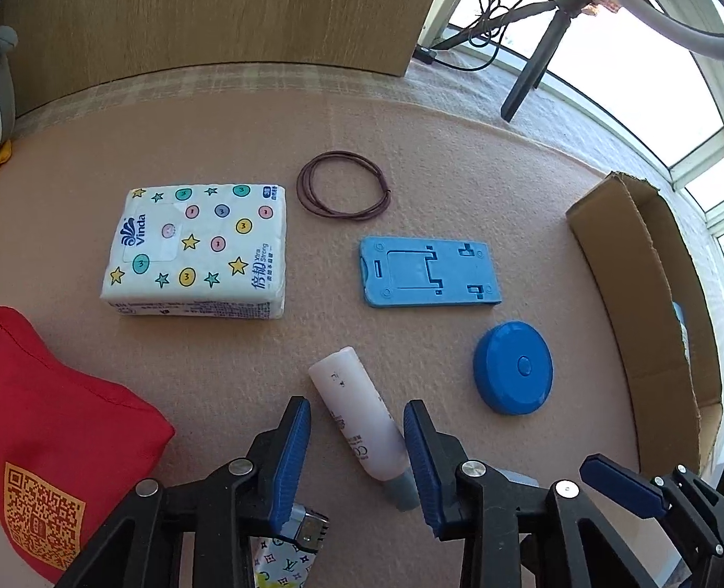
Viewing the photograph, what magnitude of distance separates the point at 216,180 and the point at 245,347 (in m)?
0.093

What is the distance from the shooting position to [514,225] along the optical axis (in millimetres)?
203

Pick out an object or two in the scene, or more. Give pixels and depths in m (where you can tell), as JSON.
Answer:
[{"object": "patterned lighter", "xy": [284, 577], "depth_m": 0.086}, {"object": "soft tissue pack", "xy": [198, 250], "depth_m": 0.108}, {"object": "red pouch", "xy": [36, 435]}, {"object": "small white bottle", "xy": [355, 421], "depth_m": 0.112}, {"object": "pink mat", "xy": [460, 147], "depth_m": 0.219}]

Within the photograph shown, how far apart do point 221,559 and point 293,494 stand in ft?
0.122

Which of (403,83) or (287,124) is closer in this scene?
(287,124)

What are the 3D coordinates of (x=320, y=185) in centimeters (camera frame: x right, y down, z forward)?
(-2.3, -6.0, 16.9)

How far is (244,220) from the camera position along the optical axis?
0.117m

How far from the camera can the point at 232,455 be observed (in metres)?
0.109

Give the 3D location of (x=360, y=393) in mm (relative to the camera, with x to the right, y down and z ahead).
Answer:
(0, 37, 114)

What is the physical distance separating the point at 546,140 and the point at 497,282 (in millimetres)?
246

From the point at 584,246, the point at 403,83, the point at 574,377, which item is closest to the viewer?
the point at 574,377

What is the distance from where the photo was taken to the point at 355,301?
0.487 feet

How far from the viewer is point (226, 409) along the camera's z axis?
0.116 meters

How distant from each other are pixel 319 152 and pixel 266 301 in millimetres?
110

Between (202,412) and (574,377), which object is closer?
(202,412)

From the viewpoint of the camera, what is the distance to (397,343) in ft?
0.480

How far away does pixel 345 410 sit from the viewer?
0.372 feet

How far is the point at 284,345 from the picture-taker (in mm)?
132
